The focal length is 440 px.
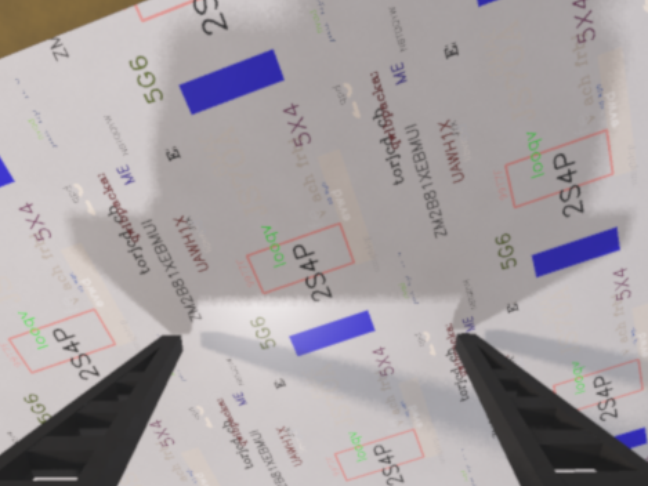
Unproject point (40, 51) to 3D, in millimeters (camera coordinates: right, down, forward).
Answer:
(-55, -37, 89)

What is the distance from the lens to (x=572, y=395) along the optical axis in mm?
116

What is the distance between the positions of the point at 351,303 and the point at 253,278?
0.95 inches

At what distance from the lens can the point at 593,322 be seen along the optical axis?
110 millimetres

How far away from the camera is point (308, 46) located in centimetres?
8.9

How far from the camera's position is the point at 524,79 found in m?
0.092

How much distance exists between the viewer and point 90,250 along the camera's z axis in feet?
0.332

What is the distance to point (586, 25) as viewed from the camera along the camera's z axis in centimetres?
8.9

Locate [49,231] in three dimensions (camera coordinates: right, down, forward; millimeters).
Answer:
(-61, -3, 100)

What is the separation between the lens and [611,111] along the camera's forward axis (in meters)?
0.094

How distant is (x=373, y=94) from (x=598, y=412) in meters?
0.104

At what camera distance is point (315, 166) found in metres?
0.096

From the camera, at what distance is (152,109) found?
0.303 ft

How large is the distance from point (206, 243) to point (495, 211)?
66mm

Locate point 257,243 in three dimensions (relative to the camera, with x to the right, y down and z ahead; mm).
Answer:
(-15, 0, 102)
